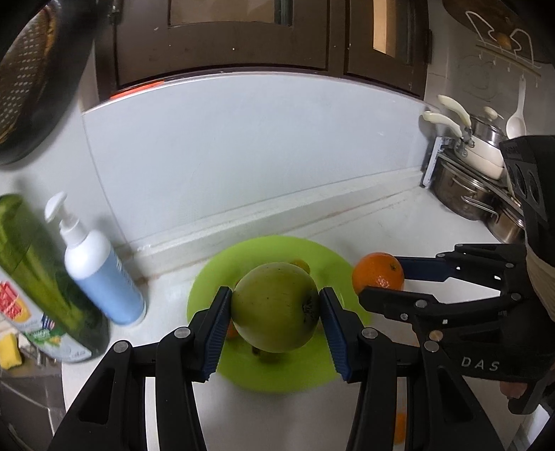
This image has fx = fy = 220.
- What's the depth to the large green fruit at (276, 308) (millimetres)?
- 92 millimetres
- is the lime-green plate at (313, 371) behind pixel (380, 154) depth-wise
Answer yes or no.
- No
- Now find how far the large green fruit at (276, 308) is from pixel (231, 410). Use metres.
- 0.165 metres
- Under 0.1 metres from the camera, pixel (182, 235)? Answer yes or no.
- No
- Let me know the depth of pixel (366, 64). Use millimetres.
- 331 millimetres
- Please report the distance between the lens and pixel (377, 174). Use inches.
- 17.3 inches
